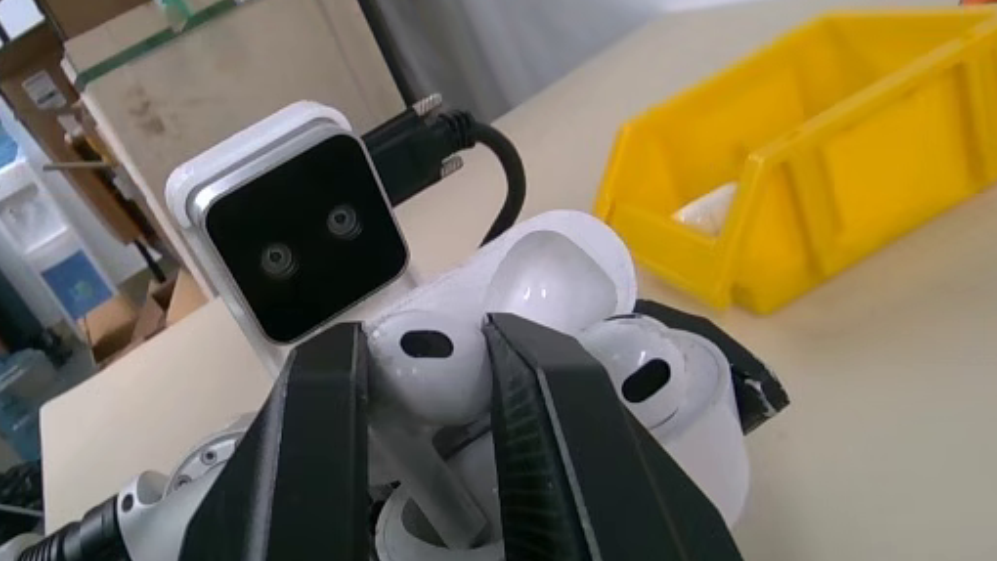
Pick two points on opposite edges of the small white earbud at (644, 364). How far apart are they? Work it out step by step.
Physical size ≈ 1.6 cm
Edges: (612, 320), (677, 409)
Size in the image = sqrt((677 - 612)^2 + (409 - 320)^2) = 110 px
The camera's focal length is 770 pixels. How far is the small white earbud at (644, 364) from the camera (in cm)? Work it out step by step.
Distance = focal length * physical size / size in the image = 770 * 1.6 / 110 = 11.2 cm
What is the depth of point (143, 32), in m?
1.075
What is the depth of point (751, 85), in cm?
44.9
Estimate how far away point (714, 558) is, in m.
0.061
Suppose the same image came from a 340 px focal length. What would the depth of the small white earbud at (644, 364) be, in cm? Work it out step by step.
Distance = focal length * physical size / size in the image = 340 * 1.6 / 110 = 4.9 cm
